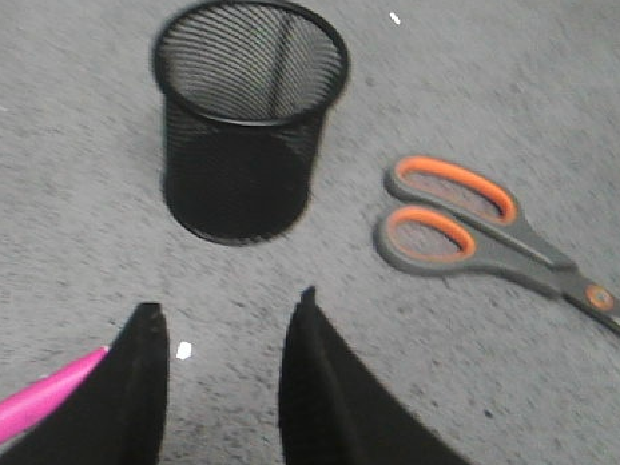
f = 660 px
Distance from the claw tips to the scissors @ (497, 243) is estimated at 26.2cm.
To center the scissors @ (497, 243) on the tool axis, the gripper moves 14.0cm to the right and 8.5cm down.
